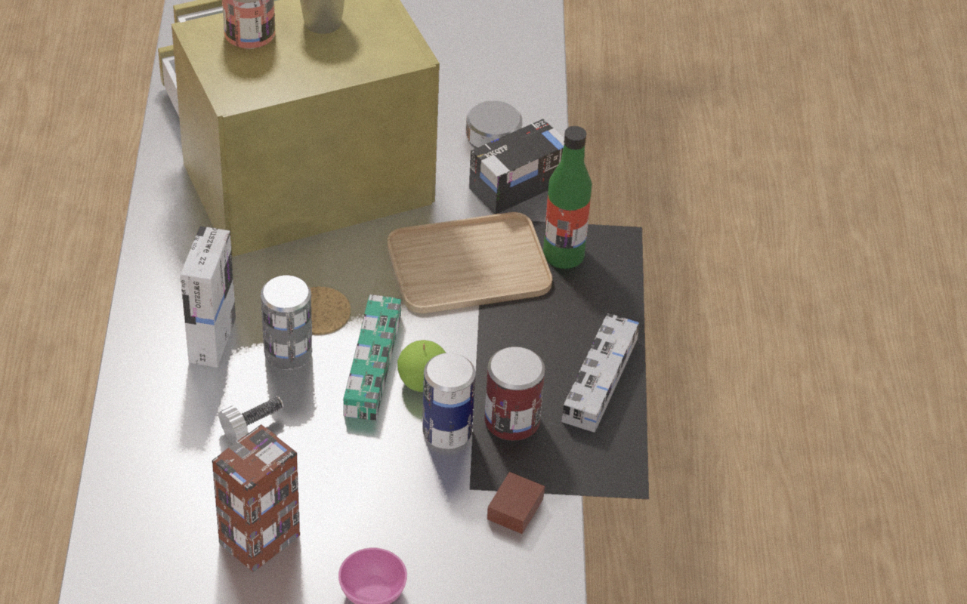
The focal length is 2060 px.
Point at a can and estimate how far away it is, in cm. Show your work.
Pixel: (286, 322)
Edge pixels: (285, 275), (288, 369)
Size in the image = √((288 - 285)² + (369 - 275)²) = 94 px
True size ≈ 13.2 cm
Depth = focal length × true size / size in the image = 2060 × 13.2 / 94 = 289.3 cm
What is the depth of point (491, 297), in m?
2.871
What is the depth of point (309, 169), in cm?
286.4
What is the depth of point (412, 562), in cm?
256.5
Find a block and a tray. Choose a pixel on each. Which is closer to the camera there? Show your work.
Block: pixel (515, 503), depth ≈ 260.2 cm
Tray: pixel (468, 262), depth ≈ 292.9 cm
Comparison: 260.2 < 292.9
Answer: block
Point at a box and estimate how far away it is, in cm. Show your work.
Pixel: (208, 296)
Edge pixels: (203, 226), (212, 366)
Size in the image = √((212 - 203)² + (366 - 226)²) = 140 px
True size ≈ 19.5 cm
Depth = focal length × true size / size in the image = 2060 × 19.5 / 140 = 286.9 cm
